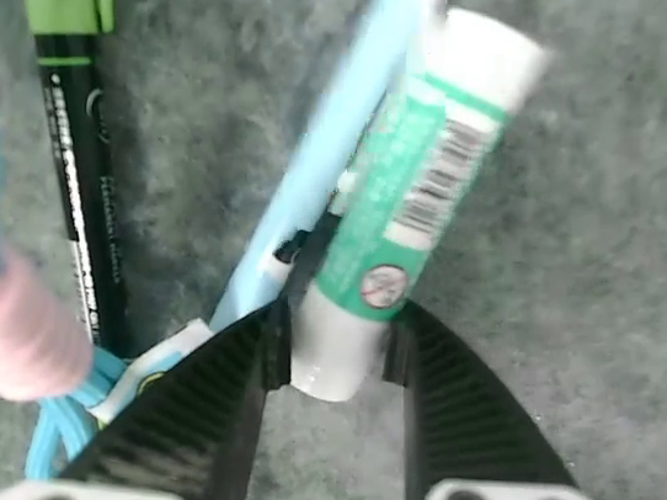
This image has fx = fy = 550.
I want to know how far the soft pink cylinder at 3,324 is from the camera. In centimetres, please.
From the viewpoint of this photo, the soft pink cylinder at 3,324 is 7.4 centimetres away.
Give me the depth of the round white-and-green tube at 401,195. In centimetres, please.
From the lens, the round white-and-green tube at 401,195 is about 10.5 centimetres away.
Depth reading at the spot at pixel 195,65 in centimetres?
The estimated depth of the spot at pixel 195,65 from the camera is 11.5 centimetres.
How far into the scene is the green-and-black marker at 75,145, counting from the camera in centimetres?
Relative to the camera, the green-and-black marker at 75,145 sits at a depth of 11.4 centimetres.
